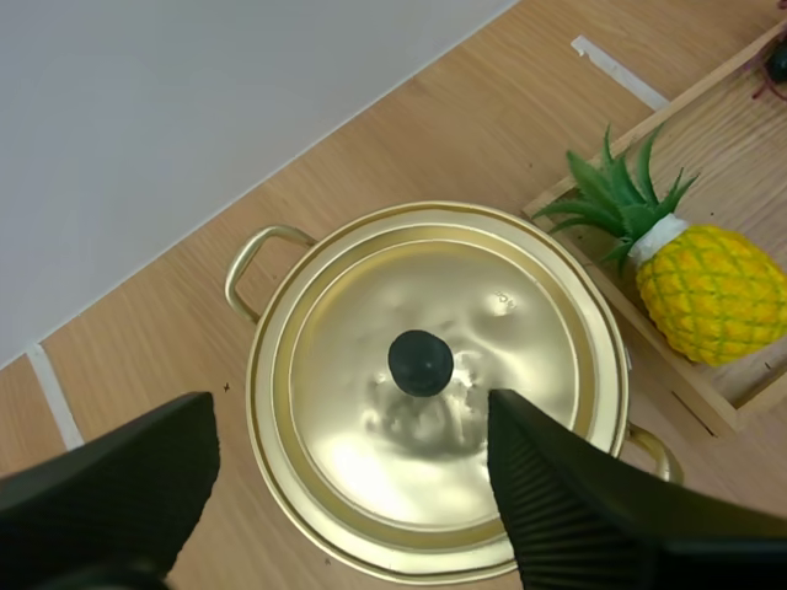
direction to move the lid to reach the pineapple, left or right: right
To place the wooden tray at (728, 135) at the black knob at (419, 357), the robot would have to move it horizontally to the left in the image.
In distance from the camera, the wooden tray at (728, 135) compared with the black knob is farther.
